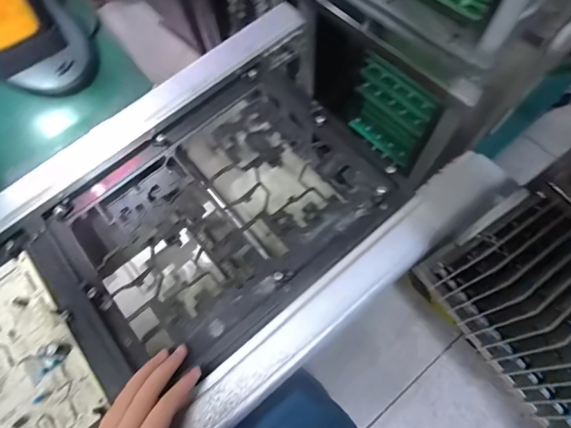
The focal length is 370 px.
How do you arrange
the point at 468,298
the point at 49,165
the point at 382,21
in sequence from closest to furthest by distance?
the point at 49,165 < the point at 382,21 < the point at 468,298

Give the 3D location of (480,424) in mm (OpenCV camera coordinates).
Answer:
(508, 550, 970)

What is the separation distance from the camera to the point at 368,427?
1002mm

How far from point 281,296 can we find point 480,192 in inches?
8.84

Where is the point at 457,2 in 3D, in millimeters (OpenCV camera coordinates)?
(207, -254, 447)

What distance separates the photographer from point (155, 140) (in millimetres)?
435

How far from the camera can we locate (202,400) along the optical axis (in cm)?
32.3

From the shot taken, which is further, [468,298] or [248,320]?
[468,298]

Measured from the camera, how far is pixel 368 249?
0.369 m

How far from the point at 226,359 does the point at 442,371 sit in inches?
35.95

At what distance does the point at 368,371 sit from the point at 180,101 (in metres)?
0.914

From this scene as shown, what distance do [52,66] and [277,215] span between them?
347 mm

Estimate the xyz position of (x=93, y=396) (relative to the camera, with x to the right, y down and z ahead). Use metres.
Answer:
(-0.181, 0.172, 0.340)

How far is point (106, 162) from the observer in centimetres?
43.0

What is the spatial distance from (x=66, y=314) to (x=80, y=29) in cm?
37.0

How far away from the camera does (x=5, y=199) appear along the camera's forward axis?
1.366 feet

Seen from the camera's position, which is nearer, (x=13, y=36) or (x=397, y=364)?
(x=13, y=36)

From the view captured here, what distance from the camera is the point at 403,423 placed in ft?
3.274

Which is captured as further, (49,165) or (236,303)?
(49,165)

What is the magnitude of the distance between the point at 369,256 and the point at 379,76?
35.4 centimetres

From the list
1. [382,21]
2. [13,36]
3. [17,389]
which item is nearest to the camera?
[13,36]

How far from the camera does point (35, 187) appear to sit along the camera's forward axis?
42.2cm

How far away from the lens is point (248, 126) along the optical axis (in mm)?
445
